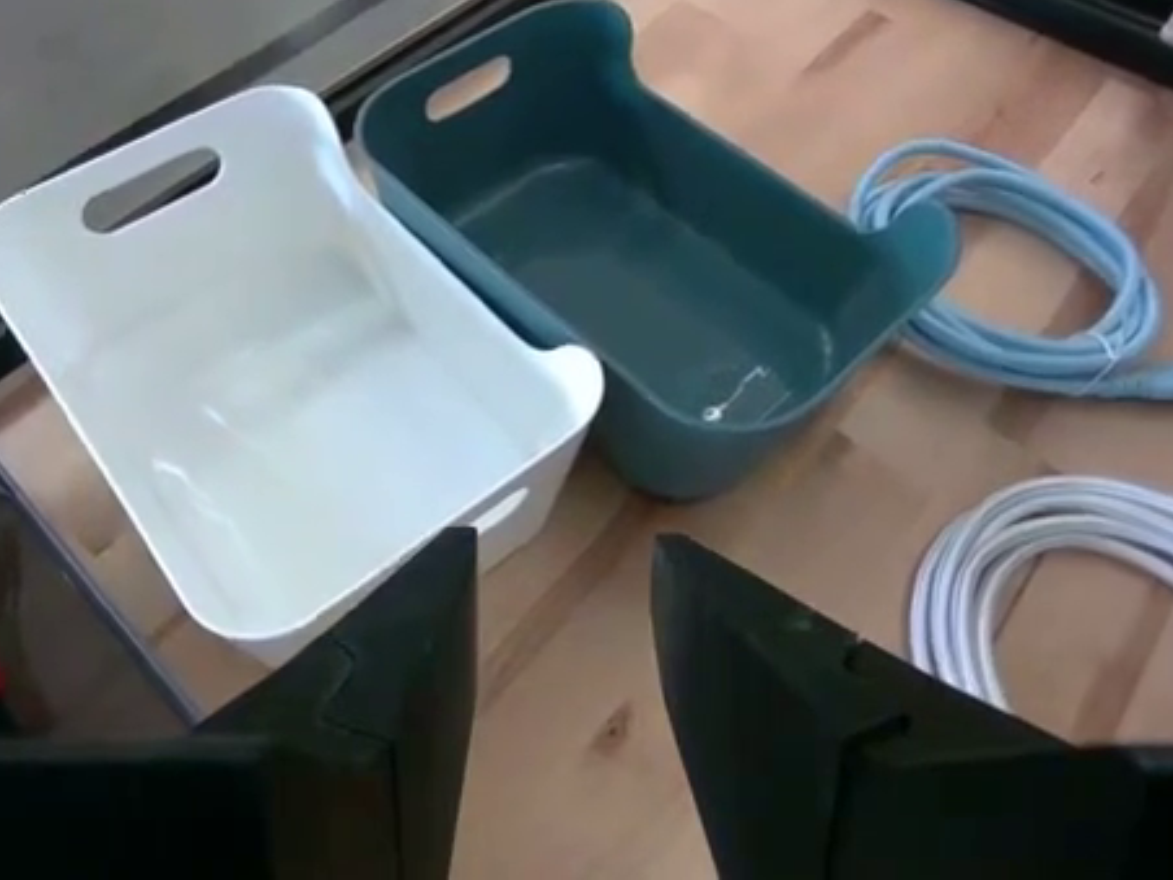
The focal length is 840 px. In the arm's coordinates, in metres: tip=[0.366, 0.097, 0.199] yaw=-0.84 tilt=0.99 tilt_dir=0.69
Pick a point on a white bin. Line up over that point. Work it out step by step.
White bin: pixel (302, 414)
Going straight down, the gripper lands at: (484, 846)
Gap right in the image ≈ -0.077 m
Gap up in the image ≈ 0.156 m
Image right, in the arm's axes = (cos(yaw), sin(yaw)) = (cos(-0.84), sin(-0.84)) = (0.667, -0.745)
Image up, in the arm's axes = (-sin(yaw), cos(yaw)) = (0.745, 0.667)
Move = gap right × image right + gap up × image up = -0.077 × (0.667, -0.745) + 0.156 × (0.745, 0.667) = (0.065, 0.161) m
Goal = tip + move = (0.366, 0.097) + (0.065, 0.161) = (0.431, 0.258) m
Length of the move = √(0.065² + 0.161²) = 0.174 m
Lined up already (within 0.02 m)? 0.174 ≥ 0.02, so no
